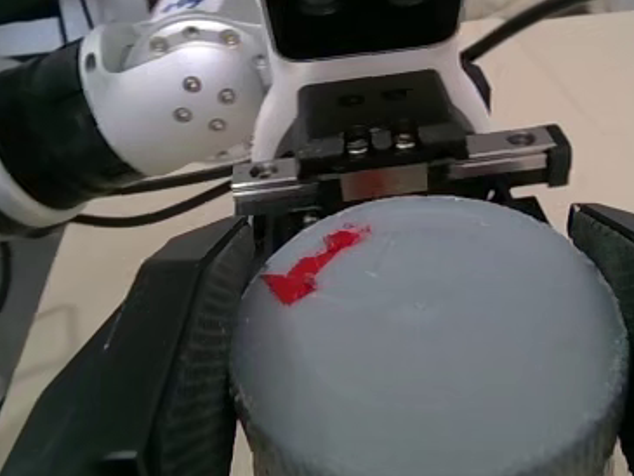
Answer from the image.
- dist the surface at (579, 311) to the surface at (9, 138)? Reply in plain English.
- The distance of the surface at (579, 311) from the surface at (9, 138) is about 212 mm.
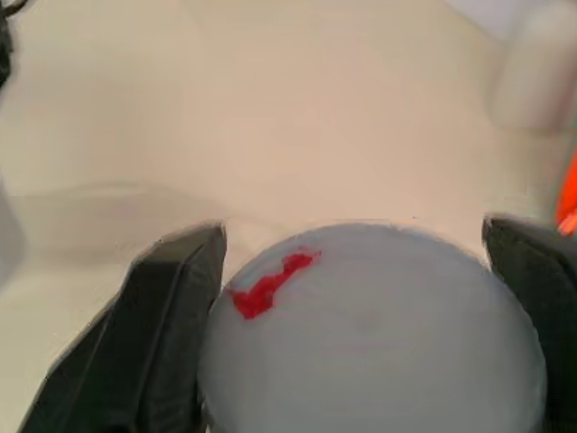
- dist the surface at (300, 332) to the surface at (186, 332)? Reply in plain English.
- The distance of the surface at (300, 332) from the surface at (186, 332) is about 16 mm.
